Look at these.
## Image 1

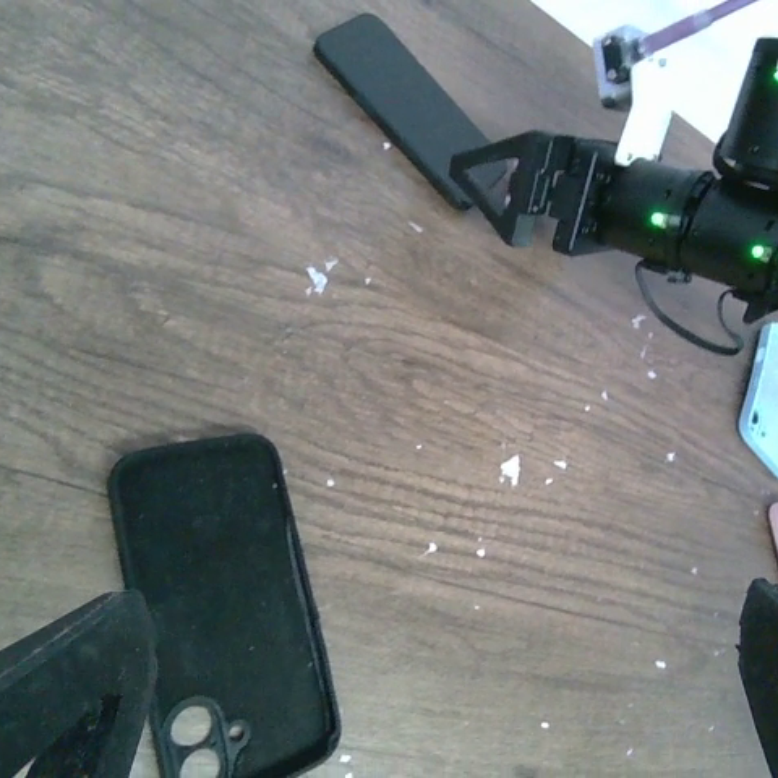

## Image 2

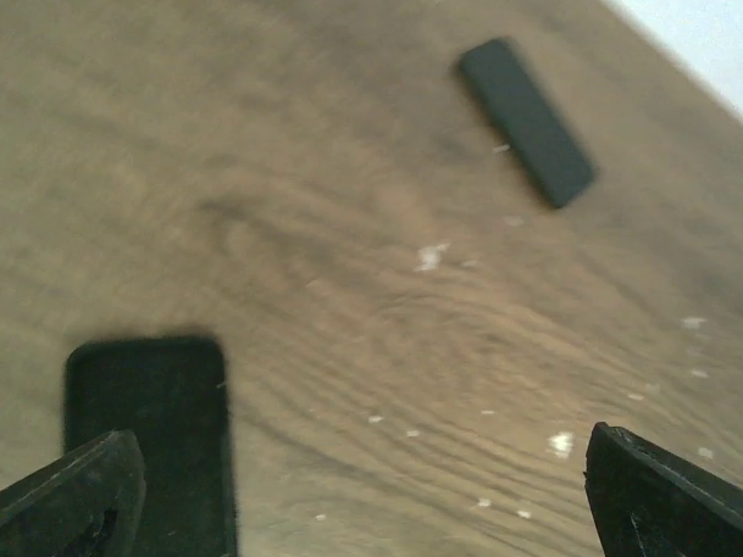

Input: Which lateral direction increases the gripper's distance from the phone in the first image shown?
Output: right
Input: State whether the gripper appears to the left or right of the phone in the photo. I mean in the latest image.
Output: left
